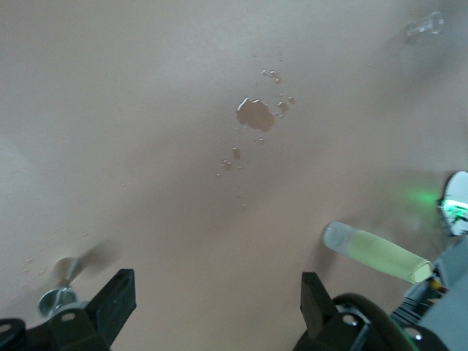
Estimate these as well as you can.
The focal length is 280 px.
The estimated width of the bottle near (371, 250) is 6.5 cm.
